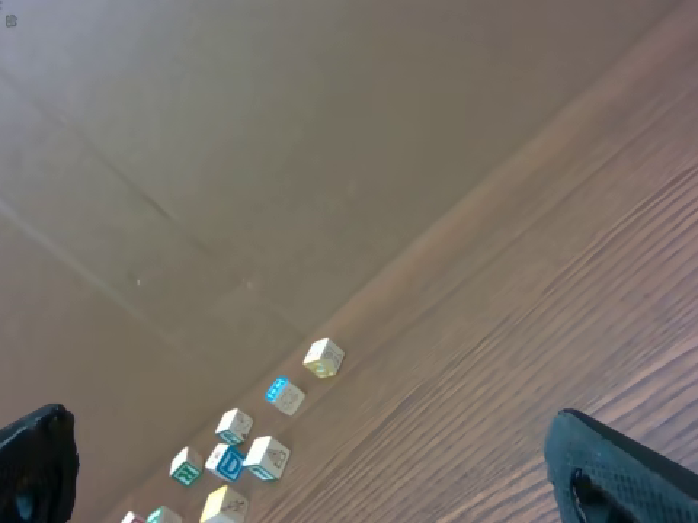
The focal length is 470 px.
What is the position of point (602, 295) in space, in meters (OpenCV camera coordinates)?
(0.177, 0.024, 0.339)

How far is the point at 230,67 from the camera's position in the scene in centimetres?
53.1

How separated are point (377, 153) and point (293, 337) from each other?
0.922 ft

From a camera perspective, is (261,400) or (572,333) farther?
(261,400)

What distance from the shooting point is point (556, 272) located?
0.392 meters

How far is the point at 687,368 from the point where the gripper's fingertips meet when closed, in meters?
0.252

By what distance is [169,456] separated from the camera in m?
0.737

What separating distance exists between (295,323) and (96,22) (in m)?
0.435

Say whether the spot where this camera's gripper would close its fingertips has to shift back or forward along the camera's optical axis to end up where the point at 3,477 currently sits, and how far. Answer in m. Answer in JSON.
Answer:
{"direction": "back", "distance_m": 0.025}

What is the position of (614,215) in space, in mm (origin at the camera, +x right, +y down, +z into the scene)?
(212, -37, 389)

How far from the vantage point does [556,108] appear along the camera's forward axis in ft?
1.945

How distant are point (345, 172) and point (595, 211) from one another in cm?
28.8

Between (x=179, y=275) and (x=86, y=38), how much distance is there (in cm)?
29.6

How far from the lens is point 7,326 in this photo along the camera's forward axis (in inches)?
24.35

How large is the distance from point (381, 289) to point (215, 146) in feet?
0.891

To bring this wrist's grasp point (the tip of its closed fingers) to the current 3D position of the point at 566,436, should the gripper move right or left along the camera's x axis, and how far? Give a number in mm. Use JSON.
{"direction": "right", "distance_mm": 47}

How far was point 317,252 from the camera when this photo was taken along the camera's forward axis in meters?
0.623

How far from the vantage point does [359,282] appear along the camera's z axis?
64.6 centimetres

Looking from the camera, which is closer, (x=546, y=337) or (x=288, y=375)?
(x=546, y=337)

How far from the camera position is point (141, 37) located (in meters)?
0.508

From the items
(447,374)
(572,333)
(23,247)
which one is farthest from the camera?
(23,247)

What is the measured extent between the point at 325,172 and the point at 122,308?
1.085 feet

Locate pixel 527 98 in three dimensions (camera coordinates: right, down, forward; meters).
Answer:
(0.216, -0.199, 0.585)

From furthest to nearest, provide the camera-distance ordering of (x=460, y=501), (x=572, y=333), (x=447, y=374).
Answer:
(x=447, y=374), (x=572, y=333), (x=460, y=501)

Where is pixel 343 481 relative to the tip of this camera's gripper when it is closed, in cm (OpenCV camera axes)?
(0.1, 15.1, 30.2)

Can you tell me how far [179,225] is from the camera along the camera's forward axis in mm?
587
